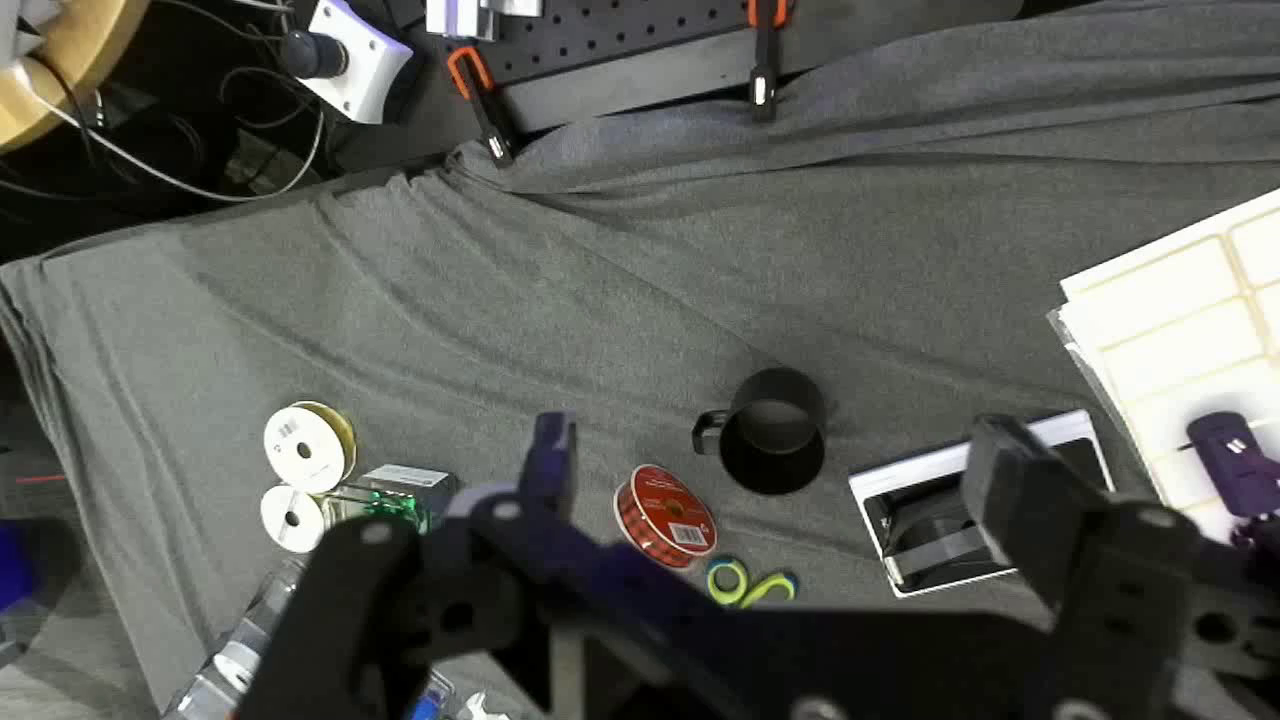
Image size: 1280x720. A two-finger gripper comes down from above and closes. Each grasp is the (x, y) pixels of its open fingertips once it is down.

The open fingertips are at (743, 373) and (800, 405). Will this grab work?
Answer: No

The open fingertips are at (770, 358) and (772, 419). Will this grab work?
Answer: Yes

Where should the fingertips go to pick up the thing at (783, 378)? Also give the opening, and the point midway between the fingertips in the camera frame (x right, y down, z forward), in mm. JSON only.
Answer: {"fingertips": [[726, 387], [837, 408]], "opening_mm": 90, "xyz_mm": [113, 28, 594]}

